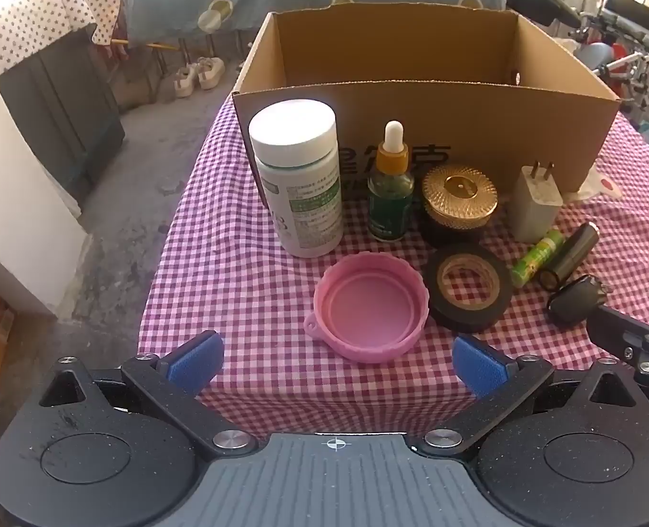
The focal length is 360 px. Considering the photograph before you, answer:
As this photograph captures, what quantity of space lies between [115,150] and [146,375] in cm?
135.3

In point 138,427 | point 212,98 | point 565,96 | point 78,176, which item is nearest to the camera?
point 138,427

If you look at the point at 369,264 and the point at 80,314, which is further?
the point at 80,314

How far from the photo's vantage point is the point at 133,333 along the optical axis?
743 millimetres

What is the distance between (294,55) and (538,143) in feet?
0.932

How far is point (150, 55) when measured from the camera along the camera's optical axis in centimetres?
138.7

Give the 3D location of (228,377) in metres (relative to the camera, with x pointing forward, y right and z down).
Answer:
(0.215, -0.061, 0.073)

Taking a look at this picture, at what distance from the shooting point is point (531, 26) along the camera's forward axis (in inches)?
11.16

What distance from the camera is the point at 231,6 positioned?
122.4 centimetres

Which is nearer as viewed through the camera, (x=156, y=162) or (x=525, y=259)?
(x=525, y=259)

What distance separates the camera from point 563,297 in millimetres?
211

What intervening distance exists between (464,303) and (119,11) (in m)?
1.854

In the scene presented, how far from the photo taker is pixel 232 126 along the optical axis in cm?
36.8

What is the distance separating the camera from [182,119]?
1.234 metres

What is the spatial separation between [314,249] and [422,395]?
123 mm

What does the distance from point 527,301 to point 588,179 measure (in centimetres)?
17.8

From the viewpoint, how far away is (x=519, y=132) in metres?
0.223

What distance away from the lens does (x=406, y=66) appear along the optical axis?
374 millimetres

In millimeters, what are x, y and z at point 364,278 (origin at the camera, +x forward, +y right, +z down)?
(242, 27, 10)

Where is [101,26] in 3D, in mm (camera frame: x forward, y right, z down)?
(830, -766, -784)

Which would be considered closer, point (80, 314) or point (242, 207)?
point (242, 207)

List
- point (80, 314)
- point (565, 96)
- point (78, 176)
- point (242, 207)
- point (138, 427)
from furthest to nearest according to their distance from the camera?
point (78, 176) → point (80, 314) → point (242, 207) → point (565, 96) → point (138, 427)

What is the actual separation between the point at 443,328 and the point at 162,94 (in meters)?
1.656
